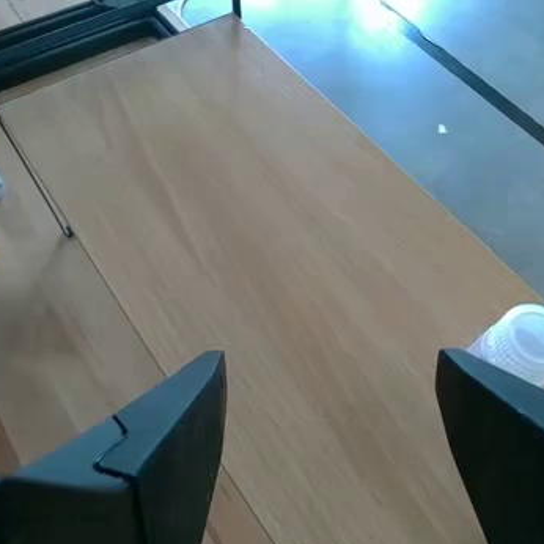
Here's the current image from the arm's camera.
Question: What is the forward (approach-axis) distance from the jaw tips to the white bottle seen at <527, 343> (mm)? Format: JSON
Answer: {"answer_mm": 96}

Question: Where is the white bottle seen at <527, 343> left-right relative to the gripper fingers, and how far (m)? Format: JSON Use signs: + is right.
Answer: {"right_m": 0.089}

